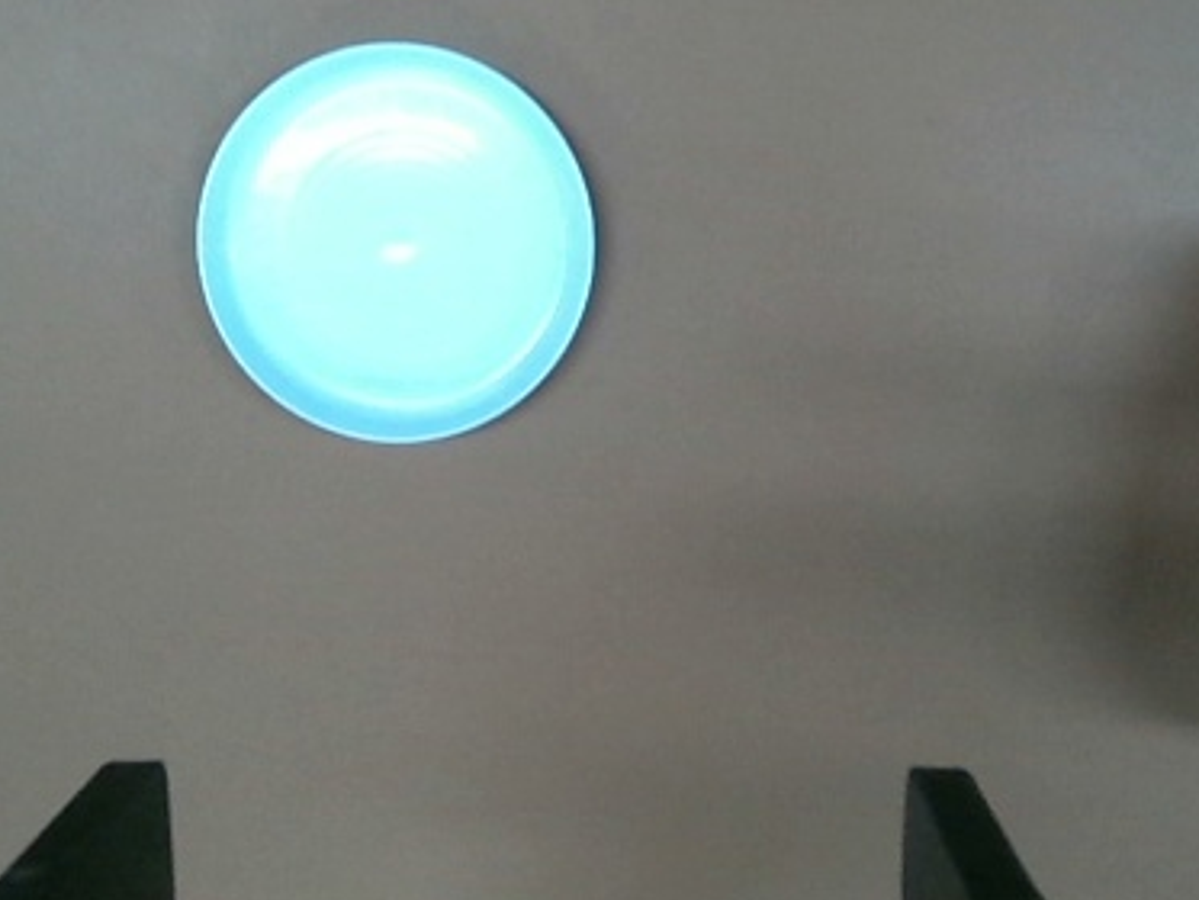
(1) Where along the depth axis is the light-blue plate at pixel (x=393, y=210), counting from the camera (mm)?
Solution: 594 mm.
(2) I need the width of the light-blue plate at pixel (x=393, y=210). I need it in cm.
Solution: roughly 18.6 cm
